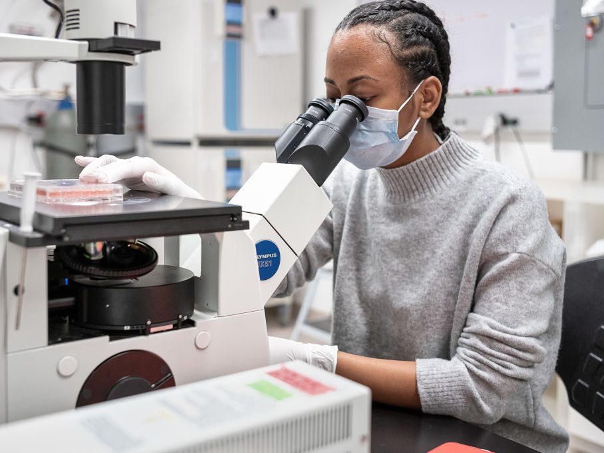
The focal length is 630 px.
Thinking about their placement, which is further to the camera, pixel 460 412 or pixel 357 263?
pixel 357 263

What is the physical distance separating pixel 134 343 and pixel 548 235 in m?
0.73

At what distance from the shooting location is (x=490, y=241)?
1048 millimetres

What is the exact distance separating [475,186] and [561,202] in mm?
1320

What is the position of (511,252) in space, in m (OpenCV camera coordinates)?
(0.34, 0.04, 1.02)

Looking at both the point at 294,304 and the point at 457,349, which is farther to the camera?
the point at 294,304

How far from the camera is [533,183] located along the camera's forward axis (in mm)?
1126

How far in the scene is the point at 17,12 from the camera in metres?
3.00

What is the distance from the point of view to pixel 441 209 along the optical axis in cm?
115

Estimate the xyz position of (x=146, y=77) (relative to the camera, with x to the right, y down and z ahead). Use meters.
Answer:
(-0.81, -0.78, 3.29)

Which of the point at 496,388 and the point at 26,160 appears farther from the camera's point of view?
the point at 26,160

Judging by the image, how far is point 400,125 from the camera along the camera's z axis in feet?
3.72

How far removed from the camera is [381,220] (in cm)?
122

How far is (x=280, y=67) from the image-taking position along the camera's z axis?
10.5 ft

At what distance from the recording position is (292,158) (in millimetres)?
857

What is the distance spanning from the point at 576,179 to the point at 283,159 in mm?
1737

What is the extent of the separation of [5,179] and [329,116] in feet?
5.89

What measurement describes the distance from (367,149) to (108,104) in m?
0.52

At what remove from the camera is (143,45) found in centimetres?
72

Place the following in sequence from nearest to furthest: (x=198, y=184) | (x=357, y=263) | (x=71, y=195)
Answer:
(x=71, y=195)
(x=357, y=263)
(x=198, y=184)

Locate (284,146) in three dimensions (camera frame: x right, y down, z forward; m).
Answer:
(-0.03, -0.12, 0.95)

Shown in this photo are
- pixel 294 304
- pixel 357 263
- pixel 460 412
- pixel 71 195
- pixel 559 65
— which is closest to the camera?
pixel 71 195

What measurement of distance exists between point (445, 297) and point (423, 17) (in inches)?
20.2
